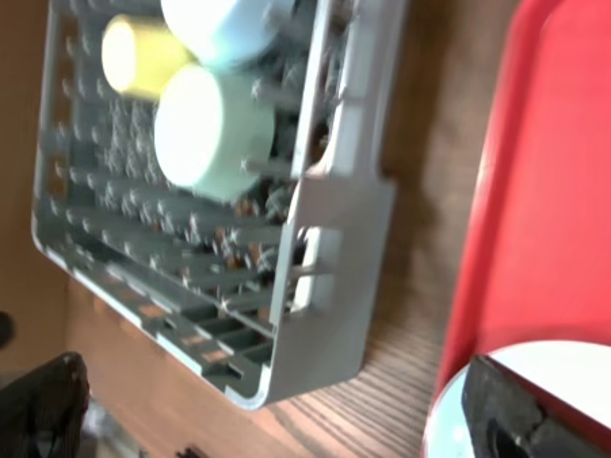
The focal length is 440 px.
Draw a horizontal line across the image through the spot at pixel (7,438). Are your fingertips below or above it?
above
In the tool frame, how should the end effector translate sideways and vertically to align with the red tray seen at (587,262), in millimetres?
right by 177 and down by 57
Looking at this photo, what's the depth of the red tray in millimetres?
248
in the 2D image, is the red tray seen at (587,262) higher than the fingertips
yes
